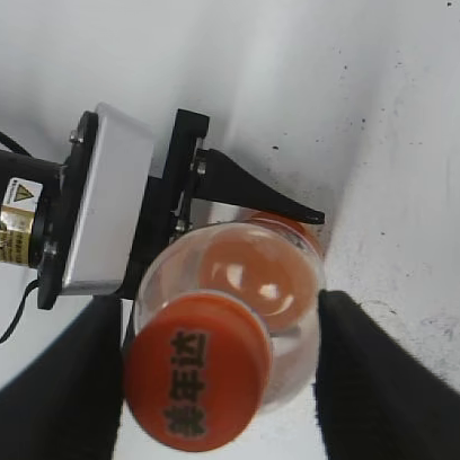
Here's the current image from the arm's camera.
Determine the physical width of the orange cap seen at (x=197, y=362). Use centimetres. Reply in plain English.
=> The span of the orange cap seen at (x=197, y=362) from edge to edge is 3.3 centimetres.
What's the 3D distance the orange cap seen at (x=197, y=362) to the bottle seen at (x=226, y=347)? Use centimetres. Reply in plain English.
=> distance from the orange cap seen at (x=197, y=362) to the bottle seen at (x=226, y=347) is roughly 0.7 centimetres
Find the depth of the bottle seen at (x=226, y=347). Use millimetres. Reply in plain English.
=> The bottle seen at (x=226, y=347) sits 115 millimetres from the camera.
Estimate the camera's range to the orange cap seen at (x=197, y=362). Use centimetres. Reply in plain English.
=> Relative to the camera, the orange cap seen at (x=197, y=362) sits at a depth of 11.4 centimetres.
